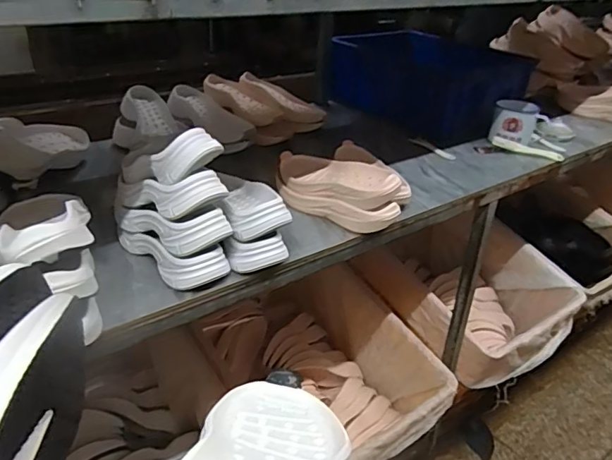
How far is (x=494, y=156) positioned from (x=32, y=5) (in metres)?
1.03

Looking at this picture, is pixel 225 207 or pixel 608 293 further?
pixel 608 293

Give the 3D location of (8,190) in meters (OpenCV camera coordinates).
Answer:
(-0.503, -0.066, 0.850)

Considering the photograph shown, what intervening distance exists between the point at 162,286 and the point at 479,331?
3.804 ft

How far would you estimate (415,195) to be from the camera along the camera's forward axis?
3.216 feet

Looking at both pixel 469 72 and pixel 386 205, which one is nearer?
pixel 386 205

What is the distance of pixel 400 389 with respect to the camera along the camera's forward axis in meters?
1.30

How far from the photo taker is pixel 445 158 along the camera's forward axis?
1.16m

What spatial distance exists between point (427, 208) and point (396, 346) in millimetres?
475

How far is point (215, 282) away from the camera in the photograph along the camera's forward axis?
0.69 m

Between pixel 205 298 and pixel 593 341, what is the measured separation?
1.94 metres

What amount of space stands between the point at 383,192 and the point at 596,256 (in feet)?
4.20

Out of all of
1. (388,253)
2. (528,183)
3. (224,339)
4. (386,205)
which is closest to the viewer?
(386,205)

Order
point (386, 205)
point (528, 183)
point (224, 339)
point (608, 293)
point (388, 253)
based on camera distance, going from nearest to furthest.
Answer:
point (386, 205) < point (528, 183) < point (224, 339) < point (608, 293) < point (388, 253)

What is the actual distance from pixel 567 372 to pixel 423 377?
1.00m

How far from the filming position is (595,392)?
1.82m

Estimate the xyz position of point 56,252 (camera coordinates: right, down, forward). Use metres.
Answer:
(-0.255, 0.023, 0.514)

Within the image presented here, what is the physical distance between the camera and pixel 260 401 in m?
0.44

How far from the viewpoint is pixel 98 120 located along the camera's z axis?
174.1 cm

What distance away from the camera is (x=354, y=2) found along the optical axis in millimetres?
620

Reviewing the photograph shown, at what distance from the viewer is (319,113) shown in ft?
4.05

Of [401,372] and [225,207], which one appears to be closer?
[225,207]

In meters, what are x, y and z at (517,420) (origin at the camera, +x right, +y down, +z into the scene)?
(0.717, 0.643, 1.699)
